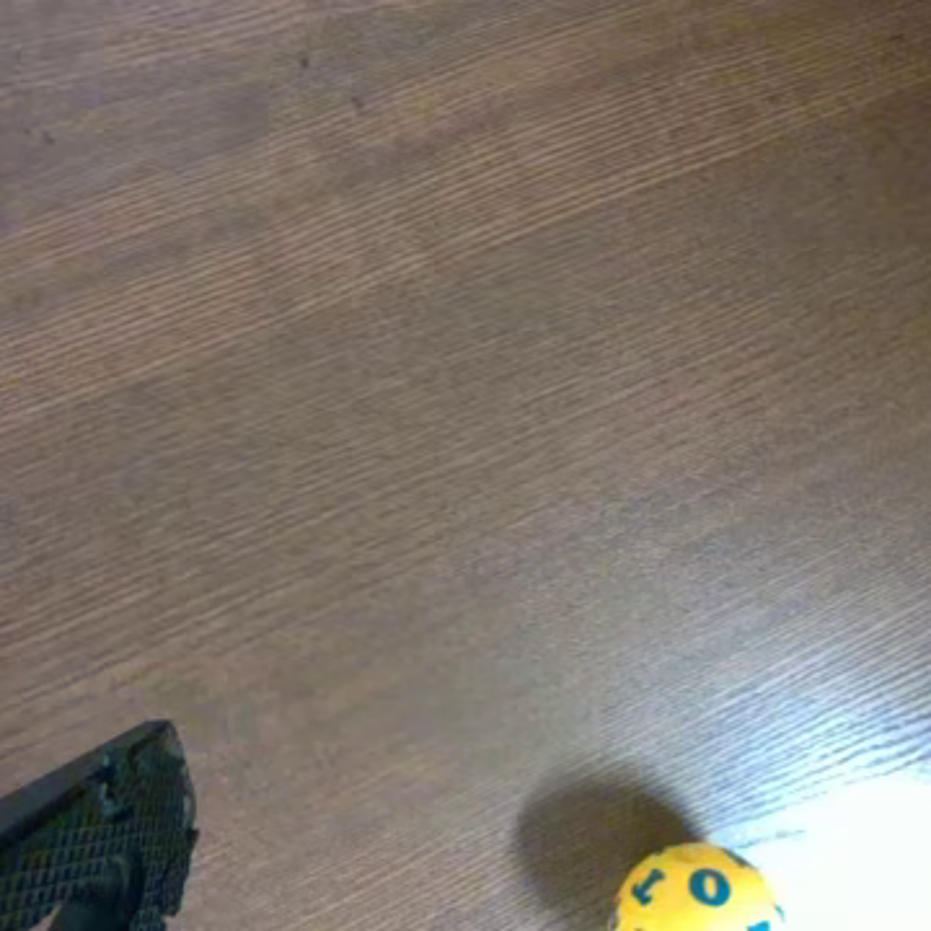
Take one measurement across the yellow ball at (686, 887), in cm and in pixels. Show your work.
Physical size ≈ 4.9 cm
Endpoints: (624, 887), (766, 887)
Apparent size = 766 − 624 = 142 px
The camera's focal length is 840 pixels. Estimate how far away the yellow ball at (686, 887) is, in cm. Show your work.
Depth = focal length × physical size ÷ apparent size = 840 × 4.9 ÷ 142 = 29.0 cm
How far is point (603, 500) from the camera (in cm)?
34.0
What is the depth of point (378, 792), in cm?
31.3
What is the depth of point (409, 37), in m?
0.333
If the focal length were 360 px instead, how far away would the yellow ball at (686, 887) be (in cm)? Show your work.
Depth = focal length × physical size ÷ apparent size = 360 × 4.9 ÷ 142 = 12.4 cm
